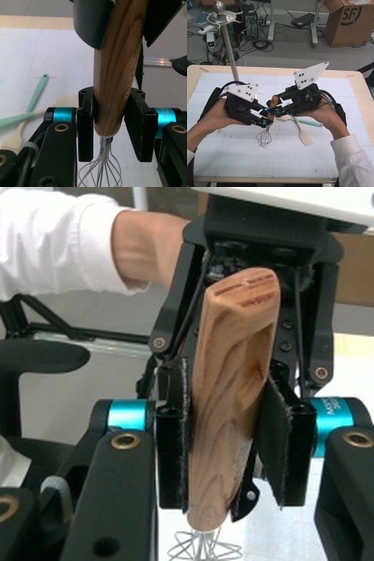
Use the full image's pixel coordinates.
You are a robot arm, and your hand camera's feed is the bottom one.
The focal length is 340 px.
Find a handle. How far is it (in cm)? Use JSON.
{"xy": [233, 365], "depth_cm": 8.2}
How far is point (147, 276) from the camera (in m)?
0.306
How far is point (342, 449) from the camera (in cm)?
6.8
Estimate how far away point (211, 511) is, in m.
0.123
